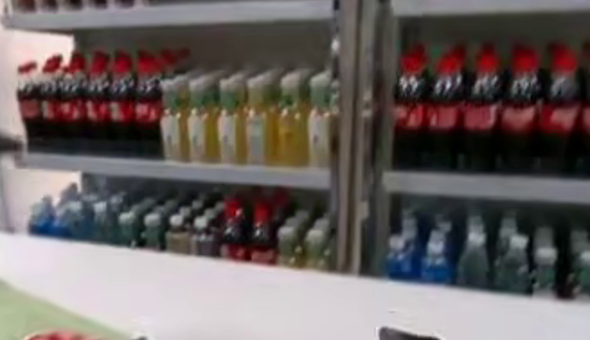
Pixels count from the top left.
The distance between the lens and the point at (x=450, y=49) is 1.43 metres.
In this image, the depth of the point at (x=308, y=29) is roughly 1.56 metres.
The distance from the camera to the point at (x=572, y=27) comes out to 1.41 metres.
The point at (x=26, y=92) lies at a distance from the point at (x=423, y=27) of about 1.01 metres.
